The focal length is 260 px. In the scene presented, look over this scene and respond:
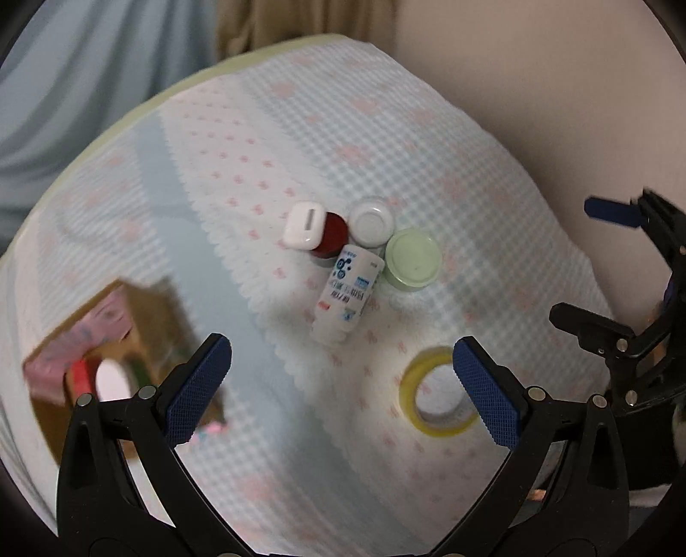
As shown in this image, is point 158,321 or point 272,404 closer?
point 158,321

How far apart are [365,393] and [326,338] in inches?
3.29

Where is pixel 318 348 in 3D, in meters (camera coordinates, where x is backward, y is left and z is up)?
(-0.302, 0.029, -0.096)

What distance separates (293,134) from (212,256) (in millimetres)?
232

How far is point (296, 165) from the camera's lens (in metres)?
0.37

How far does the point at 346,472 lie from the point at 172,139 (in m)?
0.62

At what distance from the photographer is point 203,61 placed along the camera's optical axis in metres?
0.56

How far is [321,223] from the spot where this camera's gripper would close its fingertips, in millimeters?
181

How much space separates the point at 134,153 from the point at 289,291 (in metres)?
0.45

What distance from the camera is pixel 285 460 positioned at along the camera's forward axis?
0.26 metres

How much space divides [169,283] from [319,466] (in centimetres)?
31.3

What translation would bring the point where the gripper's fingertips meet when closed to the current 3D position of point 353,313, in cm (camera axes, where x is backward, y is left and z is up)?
(-14.9, -1.2, -1.5)

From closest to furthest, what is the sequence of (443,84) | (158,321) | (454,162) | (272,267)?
1. (158,321)
2. (272,267)
3. (454,162)
4. (443,84)

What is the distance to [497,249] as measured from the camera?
341 millimetres

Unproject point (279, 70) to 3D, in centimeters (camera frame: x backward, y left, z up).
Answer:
(-44.3, 13.6, 42.4)

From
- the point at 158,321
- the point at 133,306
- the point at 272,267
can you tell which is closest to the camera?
the point at 133,306

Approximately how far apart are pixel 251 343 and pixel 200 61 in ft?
2.81

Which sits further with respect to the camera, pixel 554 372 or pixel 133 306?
pixel 554 372

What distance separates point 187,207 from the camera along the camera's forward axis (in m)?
0.35

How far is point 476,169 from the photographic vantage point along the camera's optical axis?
0.38 metres

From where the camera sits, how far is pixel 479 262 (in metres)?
0.34

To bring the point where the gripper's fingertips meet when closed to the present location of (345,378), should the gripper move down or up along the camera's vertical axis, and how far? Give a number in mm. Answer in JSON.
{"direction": "down", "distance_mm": 96}

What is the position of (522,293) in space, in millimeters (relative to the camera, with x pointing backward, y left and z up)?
(-322, -262, -38)

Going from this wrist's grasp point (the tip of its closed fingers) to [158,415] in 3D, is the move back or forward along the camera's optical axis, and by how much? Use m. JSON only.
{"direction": "back", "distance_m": 0.074}

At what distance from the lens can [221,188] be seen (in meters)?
0.36

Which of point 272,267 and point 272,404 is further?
point 272,267

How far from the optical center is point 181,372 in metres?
0.08
